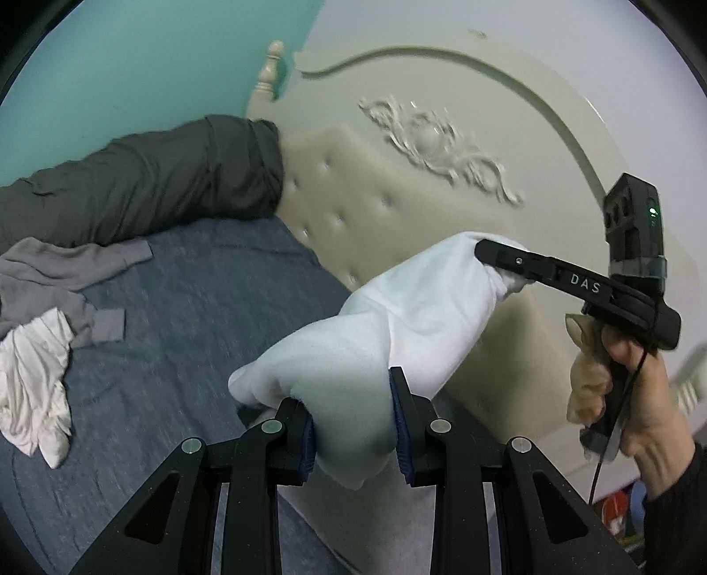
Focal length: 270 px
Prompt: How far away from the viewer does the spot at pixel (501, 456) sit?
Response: 6.4 cm.

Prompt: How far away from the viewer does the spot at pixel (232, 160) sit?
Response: 58.3 cm.

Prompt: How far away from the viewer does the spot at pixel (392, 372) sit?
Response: 11.0 cm.

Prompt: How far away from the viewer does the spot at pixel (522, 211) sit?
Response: 34.9 cm.

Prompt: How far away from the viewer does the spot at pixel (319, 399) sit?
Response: 9.1 cm.

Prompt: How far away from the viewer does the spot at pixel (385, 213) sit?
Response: 51.6 cm.

